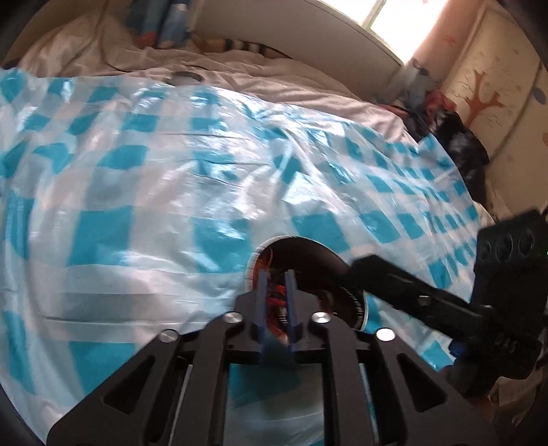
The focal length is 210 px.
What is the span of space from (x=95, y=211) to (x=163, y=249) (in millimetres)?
74

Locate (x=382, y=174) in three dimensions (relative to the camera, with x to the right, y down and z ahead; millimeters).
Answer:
(261, -116, 441)

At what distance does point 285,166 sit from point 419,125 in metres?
1.015

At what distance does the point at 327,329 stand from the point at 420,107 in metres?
1.398

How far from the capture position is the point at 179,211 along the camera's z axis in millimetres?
177

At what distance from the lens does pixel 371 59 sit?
81.0 cm

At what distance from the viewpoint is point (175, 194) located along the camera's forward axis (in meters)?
0.184

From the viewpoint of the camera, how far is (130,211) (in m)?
0.149

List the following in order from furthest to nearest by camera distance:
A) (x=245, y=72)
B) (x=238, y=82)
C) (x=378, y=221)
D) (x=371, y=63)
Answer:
1. (x=371, y=63)
2. (x=245, y=72)
3. (x=238, y=82)
4. (x=378, y=221)

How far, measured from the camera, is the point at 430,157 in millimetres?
645

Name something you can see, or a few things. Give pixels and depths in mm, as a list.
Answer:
- crinkled blue-and-white checked plastic sheet (137, 192): 162 mm
- round silver metal tin (361, 309): 144 mm

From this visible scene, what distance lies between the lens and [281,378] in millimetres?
125

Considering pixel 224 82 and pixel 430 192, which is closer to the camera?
pixel 224 82

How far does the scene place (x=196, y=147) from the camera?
252 millimetres

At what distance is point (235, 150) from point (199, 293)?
0.677 feet

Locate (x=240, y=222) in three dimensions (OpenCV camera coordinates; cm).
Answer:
(-3.2, -0.1, 20.7)

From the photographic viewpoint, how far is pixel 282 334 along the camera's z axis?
0.365 feet

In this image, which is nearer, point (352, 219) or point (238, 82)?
point (352, 219)
